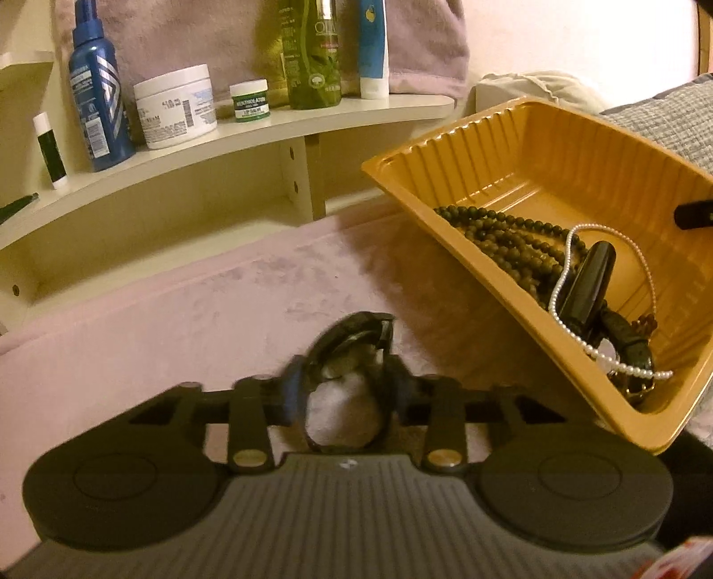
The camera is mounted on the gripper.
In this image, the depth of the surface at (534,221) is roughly 23.4 cm.
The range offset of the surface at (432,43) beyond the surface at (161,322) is 8.5 cm.
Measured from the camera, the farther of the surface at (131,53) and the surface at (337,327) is the surface at (131,53).
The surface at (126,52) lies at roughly 17.4 cm from the camera.
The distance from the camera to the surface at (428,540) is 3.9 cm.
